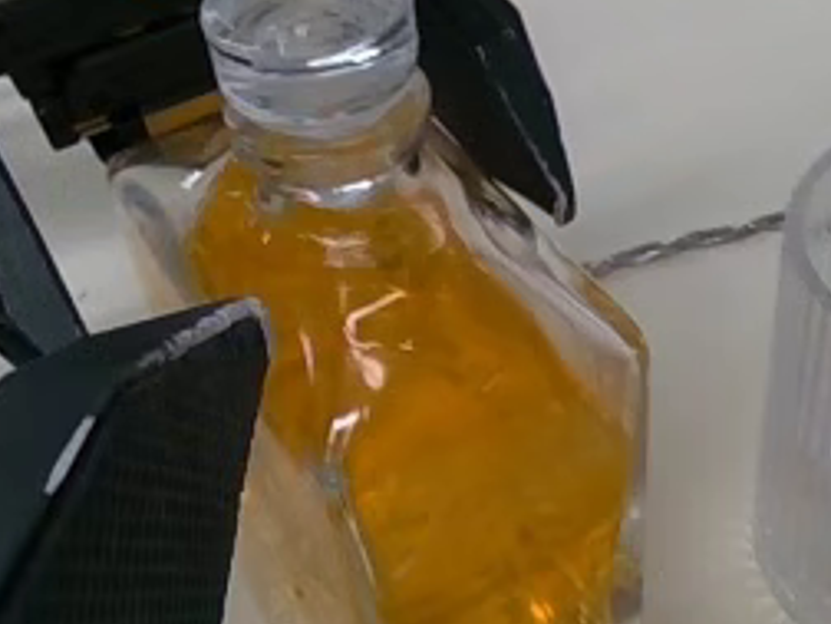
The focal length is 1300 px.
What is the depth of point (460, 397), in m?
0.175
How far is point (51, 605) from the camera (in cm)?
6.5
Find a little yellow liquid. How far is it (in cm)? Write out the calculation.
Position in the image: (473, 453)
Opposite edges: (334, 498), (584, 387)
Apparent size = sqrt((584 - 334)^2 + (498 - 387)^2) = 274 px
Actual size ≈ 3.8 cm
Depth = focal length * actual size / apparent size = 1300 * 3.8 / 274 = 18.0 cm
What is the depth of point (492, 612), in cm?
19.7
